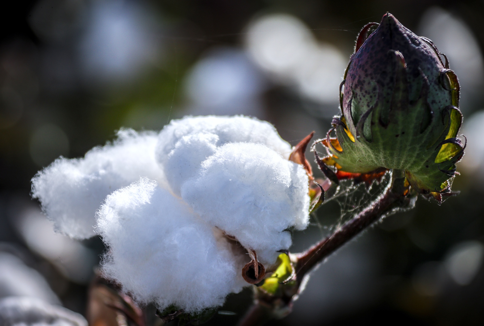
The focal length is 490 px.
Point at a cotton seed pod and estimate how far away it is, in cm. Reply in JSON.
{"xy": [397, 110], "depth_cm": 11.6}
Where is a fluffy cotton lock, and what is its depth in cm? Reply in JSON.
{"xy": [165, 250], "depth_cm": 11.7}
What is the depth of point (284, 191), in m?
0.12
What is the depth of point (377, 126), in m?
0.12
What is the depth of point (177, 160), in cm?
12.9
